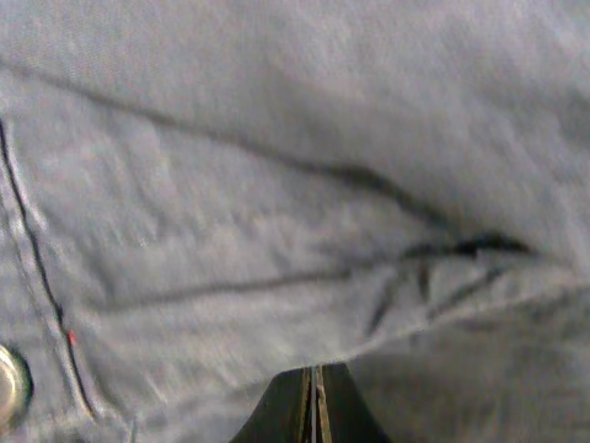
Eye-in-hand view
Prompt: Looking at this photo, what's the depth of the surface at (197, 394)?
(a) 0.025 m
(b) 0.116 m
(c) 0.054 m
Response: (b) 0.116 m

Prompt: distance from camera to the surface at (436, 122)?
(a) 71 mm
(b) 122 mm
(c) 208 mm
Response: (b) 122 mm

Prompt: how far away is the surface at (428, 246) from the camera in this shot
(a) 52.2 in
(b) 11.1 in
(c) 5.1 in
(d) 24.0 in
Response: (c) 5.1 in

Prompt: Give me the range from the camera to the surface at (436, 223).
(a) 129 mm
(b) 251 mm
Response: (a) 129 mm

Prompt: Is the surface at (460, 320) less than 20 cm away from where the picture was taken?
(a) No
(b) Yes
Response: (b) Yes

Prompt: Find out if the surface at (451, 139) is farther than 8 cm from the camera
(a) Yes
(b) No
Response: (a) Yes

